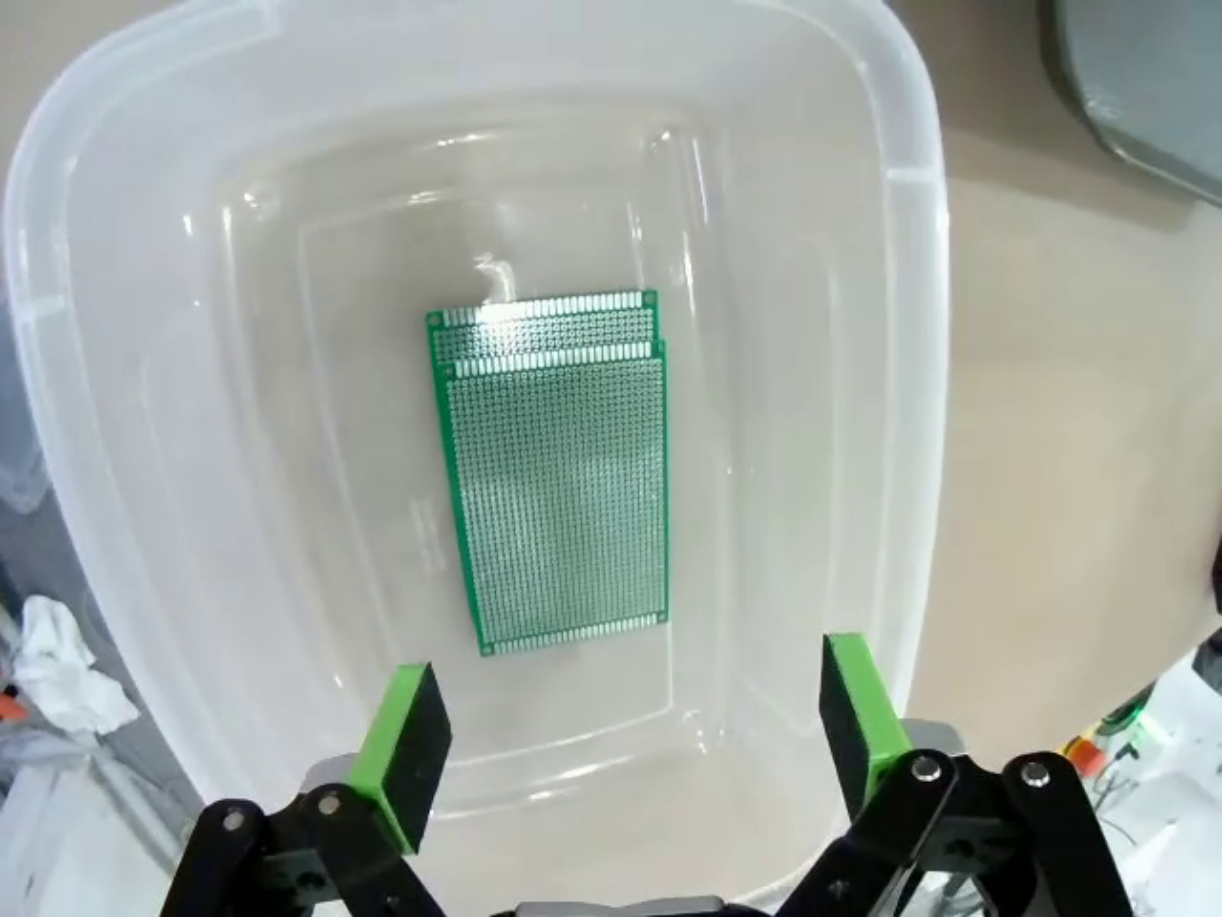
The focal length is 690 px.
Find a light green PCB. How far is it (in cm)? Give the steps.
Position in the image: (548, 400)
Endpoints: (451, 485), (665, 457)
Apparent size = √((665 − 451)² + (485 − 457)²) = 216 px
True size ≈ 8.2 cm
Depth = focal length × true size ÷ apparent size = 690 × 8.2 ÷ 216 = 26.2 cm
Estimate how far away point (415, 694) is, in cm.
12.9
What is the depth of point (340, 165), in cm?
19.9
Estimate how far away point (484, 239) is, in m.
0.221
